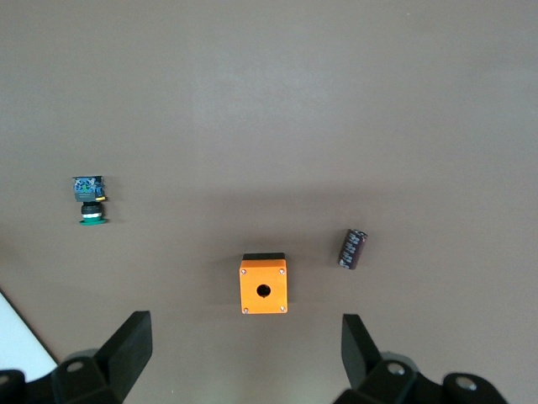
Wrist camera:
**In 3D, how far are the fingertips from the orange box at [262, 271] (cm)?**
33.8

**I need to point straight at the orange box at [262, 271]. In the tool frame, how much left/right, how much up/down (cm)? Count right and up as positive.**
[0.1, -8.3]

